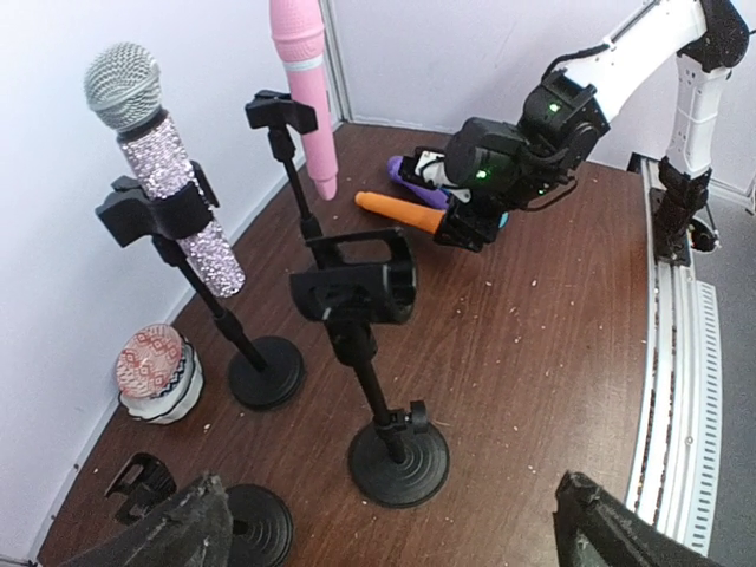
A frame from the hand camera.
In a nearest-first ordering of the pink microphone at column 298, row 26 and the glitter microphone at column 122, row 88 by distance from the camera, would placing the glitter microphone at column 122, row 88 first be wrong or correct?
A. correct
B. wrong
A

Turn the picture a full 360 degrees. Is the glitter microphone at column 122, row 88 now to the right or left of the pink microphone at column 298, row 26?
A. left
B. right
A

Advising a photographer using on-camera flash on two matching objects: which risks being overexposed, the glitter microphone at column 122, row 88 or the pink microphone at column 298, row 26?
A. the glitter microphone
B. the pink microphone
A

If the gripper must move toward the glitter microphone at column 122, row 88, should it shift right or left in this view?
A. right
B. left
B

